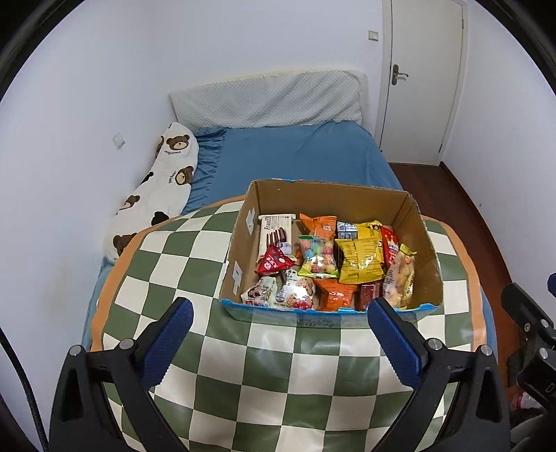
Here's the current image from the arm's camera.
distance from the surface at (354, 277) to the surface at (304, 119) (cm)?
155.8 centimetres
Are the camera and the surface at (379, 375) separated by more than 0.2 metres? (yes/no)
yes
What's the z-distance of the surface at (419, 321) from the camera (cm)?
32.5 centimetres
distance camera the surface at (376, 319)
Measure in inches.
3.9 inches
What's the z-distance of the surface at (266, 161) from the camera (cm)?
124.4 centimetres
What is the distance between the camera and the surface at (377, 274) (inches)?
13.2 inches
